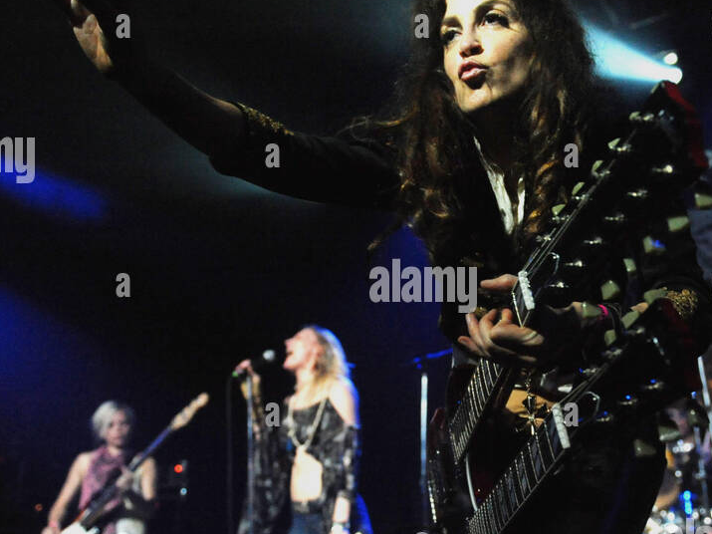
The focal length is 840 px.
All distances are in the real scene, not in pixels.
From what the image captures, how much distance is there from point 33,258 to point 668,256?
30.9 ft

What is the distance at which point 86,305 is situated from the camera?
1021 centimetres

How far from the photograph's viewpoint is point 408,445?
897 cm

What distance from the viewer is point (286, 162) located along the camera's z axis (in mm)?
1897

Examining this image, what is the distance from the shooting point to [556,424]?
1488 mm

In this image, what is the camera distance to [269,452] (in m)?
6.30

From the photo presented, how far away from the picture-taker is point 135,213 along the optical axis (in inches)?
386

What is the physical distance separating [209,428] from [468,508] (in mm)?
8515

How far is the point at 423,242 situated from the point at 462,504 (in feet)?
2.16

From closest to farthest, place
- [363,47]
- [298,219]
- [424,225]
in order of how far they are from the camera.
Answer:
[424,225], [363,47], [298,219]

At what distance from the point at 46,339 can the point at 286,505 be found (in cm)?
447

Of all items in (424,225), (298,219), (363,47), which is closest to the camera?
(424,225)

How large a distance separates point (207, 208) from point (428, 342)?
2.90 m

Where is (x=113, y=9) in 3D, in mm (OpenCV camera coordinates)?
(-439, -465, 1610)

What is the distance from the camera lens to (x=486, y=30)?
2177 millimetres

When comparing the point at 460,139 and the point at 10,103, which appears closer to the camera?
the point at 460,139

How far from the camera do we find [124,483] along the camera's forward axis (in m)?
7.23

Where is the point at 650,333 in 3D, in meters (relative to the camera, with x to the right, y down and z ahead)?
(0.51, 0.11, 1.40)

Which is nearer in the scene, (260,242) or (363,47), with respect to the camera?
(363,47)

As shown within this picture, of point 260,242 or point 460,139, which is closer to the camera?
point 460,139

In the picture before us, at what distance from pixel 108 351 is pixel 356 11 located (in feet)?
17.3

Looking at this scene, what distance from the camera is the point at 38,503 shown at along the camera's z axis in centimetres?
1007

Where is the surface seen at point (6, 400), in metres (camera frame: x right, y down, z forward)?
(-4.04, 1.57, 10.00)
